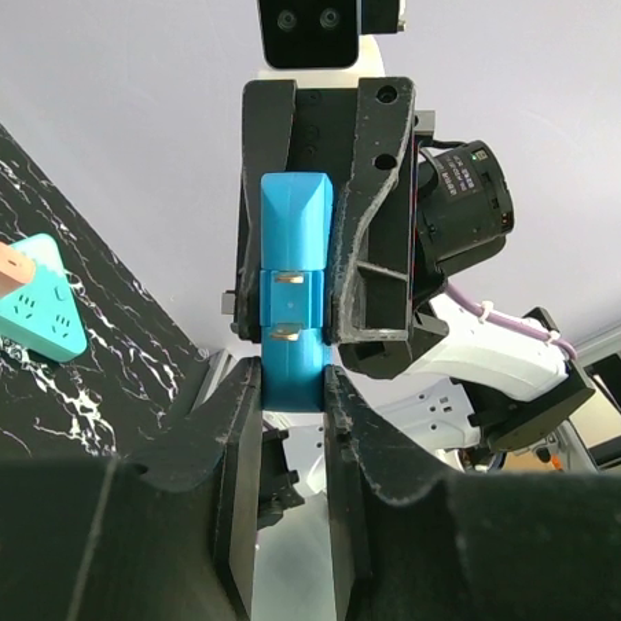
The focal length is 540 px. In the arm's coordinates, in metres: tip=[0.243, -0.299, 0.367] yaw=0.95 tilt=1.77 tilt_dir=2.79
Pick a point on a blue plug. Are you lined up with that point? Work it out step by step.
Blue plug: pixel (291, 378)
Going straight down, the gripper lands at: (294, 379)
Offset right in the image ≈ -0.007 m
Offset up in the image ≈ -0.010 m
Image right, in the arm's axes = (cos(yaw), sin(yaw)) = (cos(0.95), sin(0.95)) = (0.582, 0.813)
Image up, in the arm's axes = (-sin(yaw), cos(yaw)) = (-0.813, 0.582)
Move = offset right × image right + offset up × image up = -0.007 × (0.582, 0.813) + (-0.010) × (-0.813, 0.582) = (0.004, -0.012) m
Goal = tip + move = (0.243, -0.299) + (0.004, -0.012) = (0.247, -0.311) m
Distance to move = √(0.004² + (-0.012)²) = 0.013 m
Lined up (within 0.02 m)? 0.013 < 0.02, so yes
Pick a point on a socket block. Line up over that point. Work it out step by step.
Socket block: pixel (297, 223)
Going straight down, the gripper lands at: (294, 379)
Offset right in the image ≈ -0.035 m
Offset up in the image ≈ 0.006 m
Image right, in the arm's axes = (cos(yaw), sin(yaw)) = (cos(0.95), sin(0.95)) = (0.582, 0.813)
Image up, in the arm's axes = (-sin(yaw), cos(yaw)) = (-0.813, 0.582)
Move = offset right × image right + offset up × image up = -0.035 × (0.582, 0.813) + 0.006 × (-0.813, 0.582) = (-0.025, -0.025) m
Goal = tip + move = (0.243, -0.299) + (-0.025, -0.025) = (0.218, -0.324) m
Distance to move = √((-0.025)² + (-0.025)²) = 0.035 m
Lined up before moving (within 0.02 m)? 0.035 ≥ 0.02, so no
